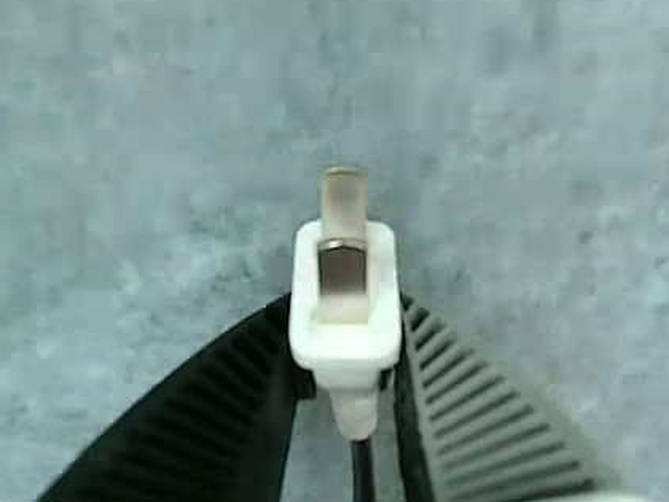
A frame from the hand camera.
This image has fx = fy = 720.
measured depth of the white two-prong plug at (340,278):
0.10 m
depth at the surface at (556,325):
0.14 m
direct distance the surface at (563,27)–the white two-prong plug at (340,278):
0.05 m
